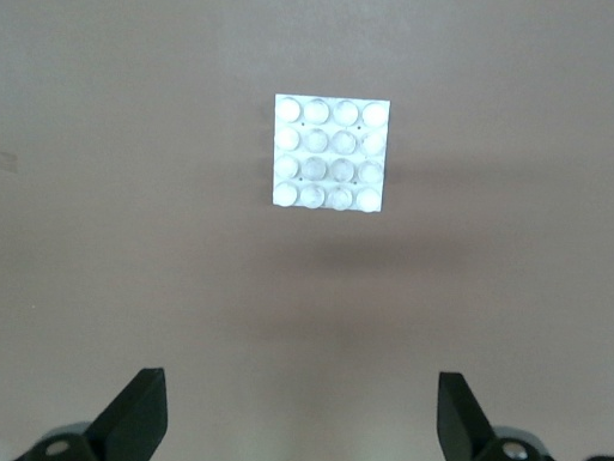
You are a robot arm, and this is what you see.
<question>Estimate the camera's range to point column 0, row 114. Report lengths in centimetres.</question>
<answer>I'd say 56.2 cm.</answer>
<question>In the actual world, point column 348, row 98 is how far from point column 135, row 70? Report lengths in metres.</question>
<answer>Approximately 0.243 m.</answer>
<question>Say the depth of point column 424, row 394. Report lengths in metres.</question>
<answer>Depth: 0.596 m.</answer>
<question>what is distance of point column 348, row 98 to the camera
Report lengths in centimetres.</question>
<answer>Approximately 50.5 cm.</answer>
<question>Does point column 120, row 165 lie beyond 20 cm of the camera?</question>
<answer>Yes.</answer>
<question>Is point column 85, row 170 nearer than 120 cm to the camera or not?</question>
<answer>Yes.</answer>
